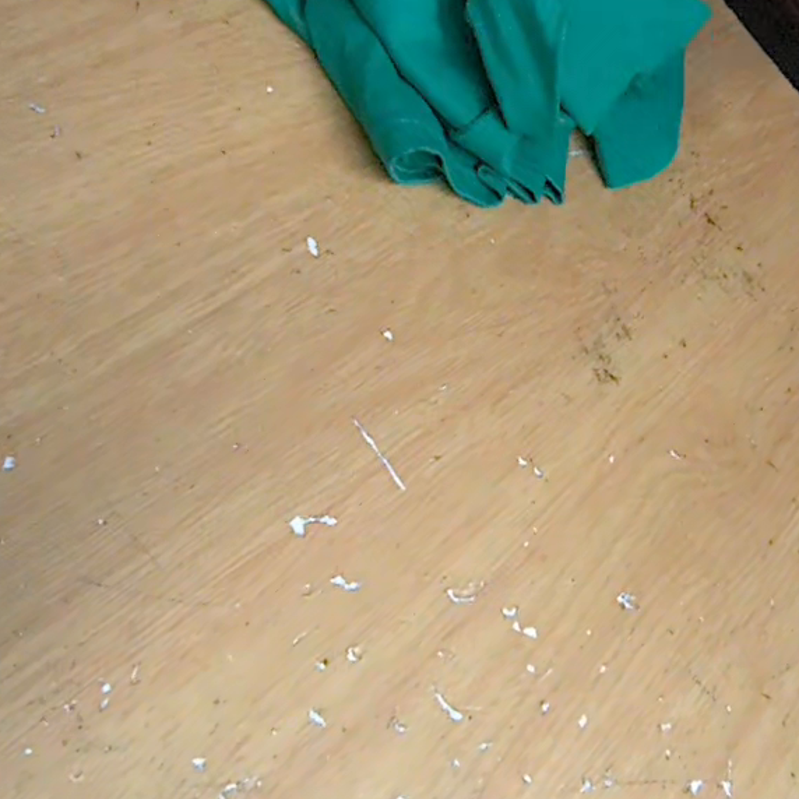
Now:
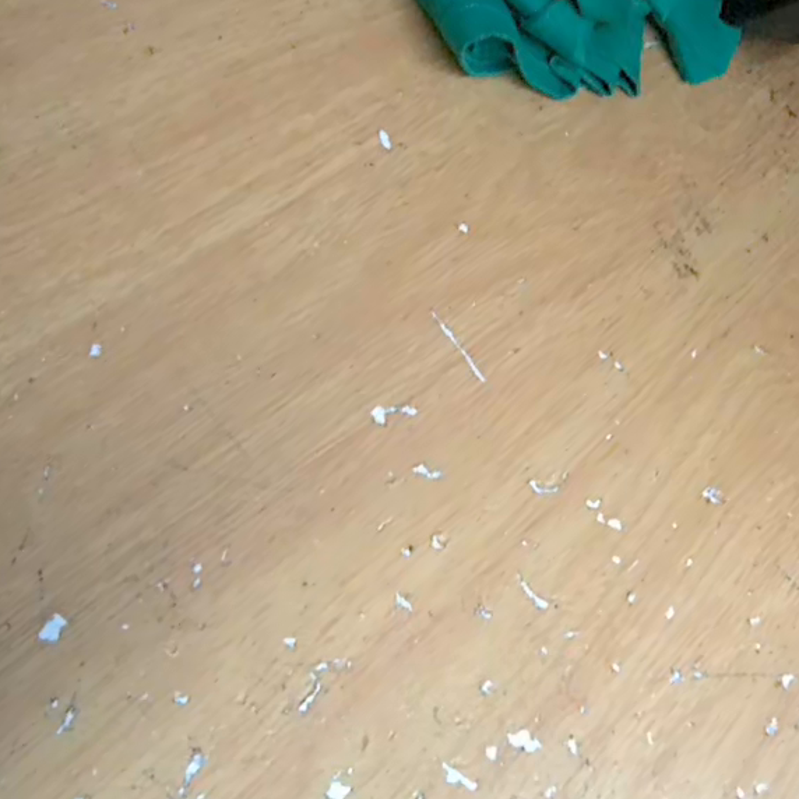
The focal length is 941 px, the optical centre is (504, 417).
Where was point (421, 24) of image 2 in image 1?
[351, 131]
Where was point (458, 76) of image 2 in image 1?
[387, 183]
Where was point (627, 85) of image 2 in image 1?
[553, 194]
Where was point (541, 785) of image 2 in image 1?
out of view
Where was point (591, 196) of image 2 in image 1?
[514, 302]
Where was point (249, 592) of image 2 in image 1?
[158, 712]
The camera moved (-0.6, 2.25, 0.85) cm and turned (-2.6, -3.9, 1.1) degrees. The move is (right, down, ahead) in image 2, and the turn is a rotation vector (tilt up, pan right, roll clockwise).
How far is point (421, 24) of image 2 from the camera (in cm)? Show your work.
In image 1: (351, 131)
Lens distortion: small, but non-square pixels can throw off triangulation
Depth by eye ≈ 40.7 cm
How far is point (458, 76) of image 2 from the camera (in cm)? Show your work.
In image 1: (387, 183)
Lens distortion: small, but non-square pixels can throw off triangulation
Depth by eye ≈ 40.5 cm
